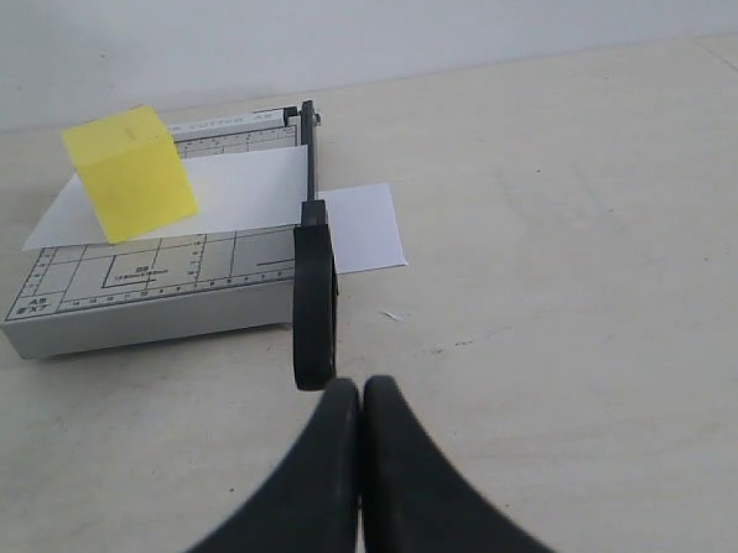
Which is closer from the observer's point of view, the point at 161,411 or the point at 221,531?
the point at 221,531

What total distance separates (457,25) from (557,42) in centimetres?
10.8

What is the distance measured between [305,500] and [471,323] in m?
0.295

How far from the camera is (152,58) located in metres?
0.623

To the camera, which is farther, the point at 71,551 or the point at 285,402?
the point at 285,402

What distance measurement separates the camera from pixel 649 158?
471 millimetres

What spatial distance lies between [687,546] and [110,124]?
400mm

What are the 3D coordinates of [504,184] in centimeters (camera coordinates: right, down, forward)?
(10.4, -7.1, 46.9)

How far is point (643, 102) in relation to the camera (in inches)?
21.40

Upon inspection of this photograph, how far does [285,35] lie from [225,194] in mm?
256

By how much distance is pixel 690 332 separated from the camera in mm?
338

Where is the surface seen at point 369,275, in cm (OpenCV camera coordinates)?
(0.0, -0.1, 40.7)

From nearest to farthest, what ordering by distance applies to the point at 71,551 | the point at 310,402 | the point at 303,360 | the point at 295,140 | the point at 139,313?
the point at 303,360 < the point at 71,551 < the point at 310,402 < the point at 139,313 < the point at 295,140

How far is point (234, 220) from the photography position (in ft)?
1.348

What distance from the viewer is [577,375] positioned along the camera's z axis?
32.4 centimetres

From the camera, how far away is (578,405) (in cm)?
31.1

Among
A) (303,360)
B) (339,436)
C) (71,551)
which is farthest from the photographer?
(71,551)

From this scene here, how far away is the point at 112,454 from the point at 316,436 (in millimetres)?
271

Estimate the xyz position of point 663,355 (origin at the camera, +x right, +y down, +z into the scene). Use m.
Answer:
(0.155, 0.042, 0.327)

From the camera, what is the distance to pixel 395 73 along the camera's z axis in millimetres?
646

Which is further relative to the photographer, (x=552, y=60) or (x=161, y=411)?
(x=552, y=60)

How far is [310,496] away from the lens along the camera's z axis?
77 mm

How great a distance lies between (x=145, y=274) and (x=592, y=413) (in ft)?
0.876
